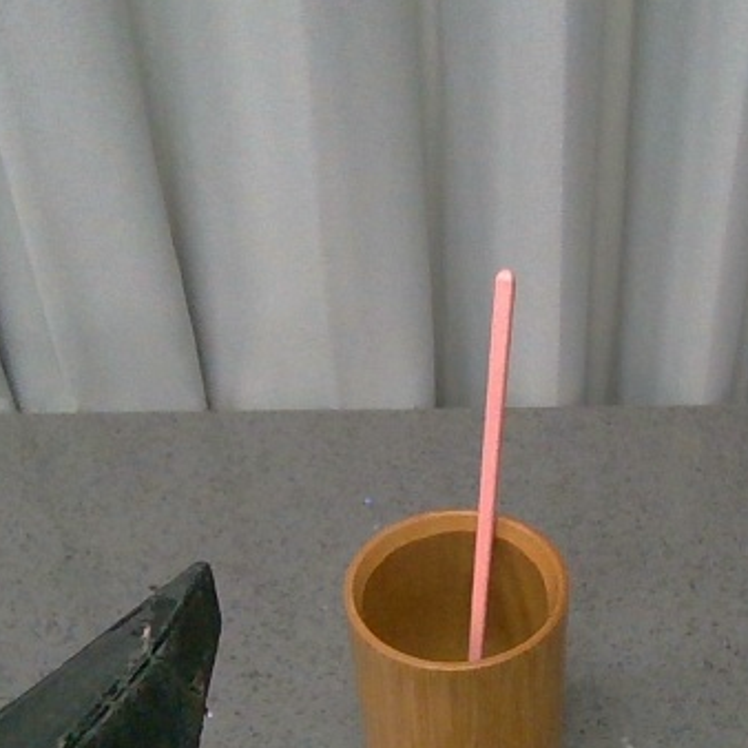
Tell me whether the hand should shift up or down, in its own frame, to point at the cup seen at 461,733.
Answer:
Down
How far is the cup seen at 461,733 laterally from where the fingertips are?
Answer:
Left: 1.8 centimetres
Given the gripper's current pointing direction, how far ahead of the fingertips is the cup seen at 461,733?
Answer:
12.4 centimetres
